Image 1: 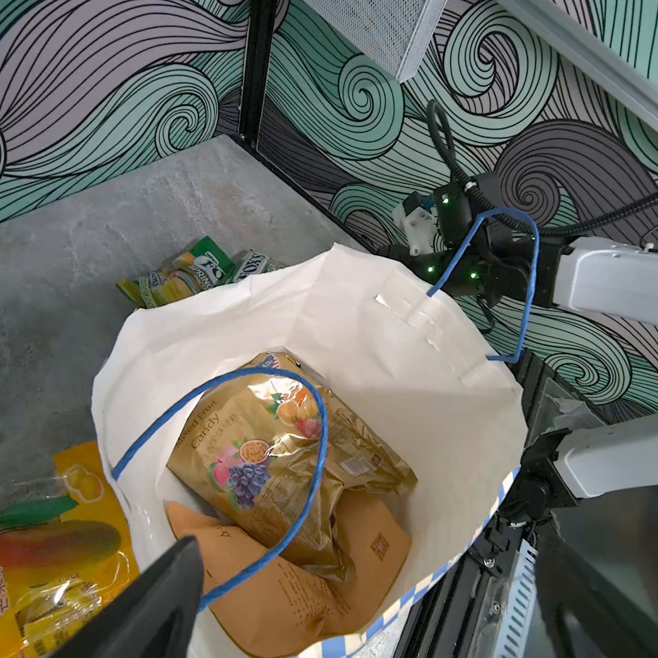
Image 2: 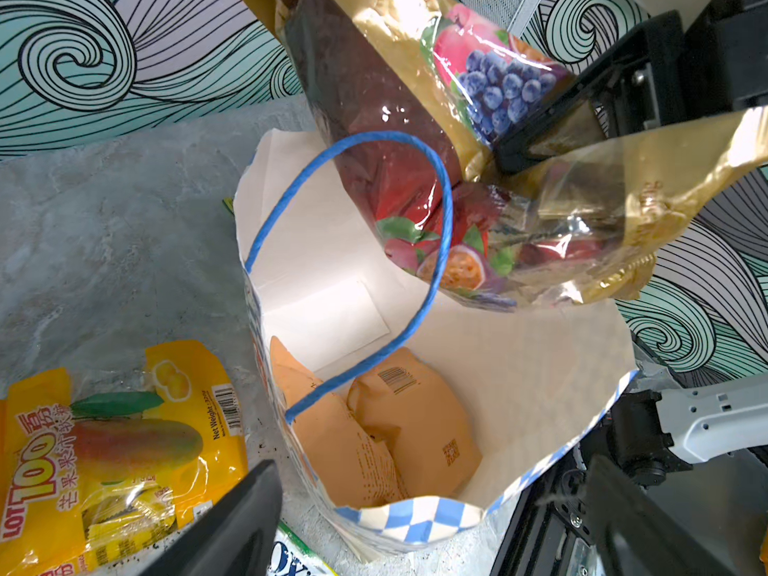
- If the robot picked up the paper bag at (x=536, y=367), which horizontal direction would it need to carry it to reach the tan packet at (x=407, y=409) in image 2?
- left
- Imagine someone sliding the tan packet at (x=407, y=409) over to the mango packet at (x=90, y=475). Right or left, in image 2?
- left
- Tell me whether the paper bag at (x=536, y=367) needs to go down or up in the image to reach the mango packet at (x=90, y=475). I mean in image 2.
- down
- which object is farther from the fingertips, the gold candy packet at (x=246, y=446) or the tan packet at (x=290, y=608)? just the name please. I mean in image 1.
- the gold candy packet
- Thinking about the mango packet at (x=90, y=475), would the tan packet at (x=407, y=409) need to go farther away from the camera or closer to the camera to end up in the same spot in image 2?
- closer
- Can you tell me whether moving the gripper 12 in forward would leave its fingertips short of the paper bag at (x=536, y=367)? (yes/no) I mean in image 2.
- no
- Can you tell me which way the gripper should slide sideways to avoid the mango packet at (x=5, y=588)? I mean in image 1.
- right
